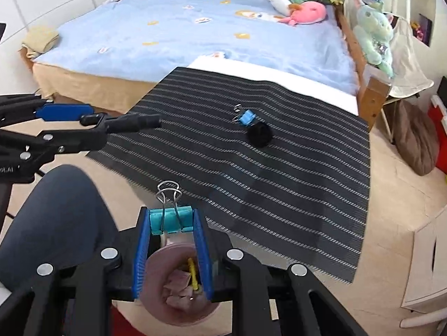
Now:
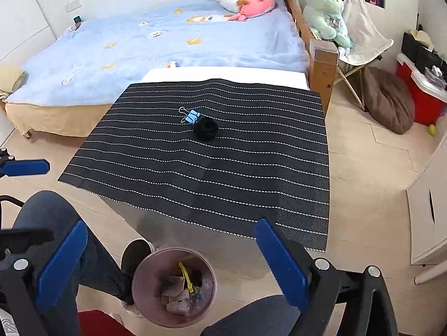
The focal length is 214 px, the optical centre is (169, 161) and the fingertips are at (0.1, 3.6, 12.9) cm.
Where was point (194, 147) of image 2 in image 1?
[245, 151]
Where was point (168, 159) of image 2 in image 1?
[216, 158]
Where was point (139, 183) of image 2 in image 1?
[182, 179]
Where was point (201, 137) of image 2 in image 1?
[254, 141]
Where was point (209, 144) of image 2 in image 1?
[262, 150]
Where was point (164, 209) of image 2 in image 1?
[209, 212]
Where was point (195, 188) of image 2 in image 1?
[244, 197]
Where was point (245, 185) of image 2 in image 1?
[292, 202]
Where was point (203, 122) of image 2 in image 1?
[259, 126]
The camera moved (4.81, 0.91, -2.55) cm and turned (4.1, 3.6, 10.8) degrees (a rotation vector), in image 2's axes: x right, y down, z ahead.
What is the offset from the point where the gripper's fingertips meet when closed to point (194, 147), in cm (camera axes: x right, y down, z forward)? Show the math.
In image 1: (245, 151)
Lens distortion: too large to triangulate
Estimated depth ~ 31.7 cm
Right of the camera ~ 3.6 cm
Down from the camera ~ -2.2 cm
From the fingertips = (right, down, depth) - fingertips = (3.6, -2.2, 31.7) - (0.1, 3.6, 12.9) = (3.5, -5.8, 18.8) cm
Between the fingers? no
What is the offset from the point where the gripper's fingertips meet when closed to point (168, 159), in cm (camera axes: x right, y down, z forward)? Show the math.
In image 1: (216, 158)
Lens distortion: small
With the camera's turn undone = (216, 158) rotated by (-4.1, -3.6, -10.8) degrees = (202, 166)
Disparity in x = 202 - 168 = 34 px
Pixels from centre = 202 - 169 = 33 px
Depth = (focal length * move right - pixels from centre * move ahead) / disparity = (214 * 4.81 - 33 * (-2.55)) / 34 = (1029.34 - (-84.15)) / 34 = 1113.49 / 34 = 32.7 cm
Right of the camera = (x - centre x) * depth / focal length = (168 - 169) * 32.7 / 214 = -0.2 cm
Down from the camera = (y - centre y) * depth / focal length = (159 - 161) * 32.7 / 214 = -0.3 cm
From the fingertips = (right, down, depth) - fingertips = (-0.2, -0.3, 32.7) - (0.1, 3.6, 12.9) = (-0.3, -3.9, 19.8) cm
Between the fingers? no
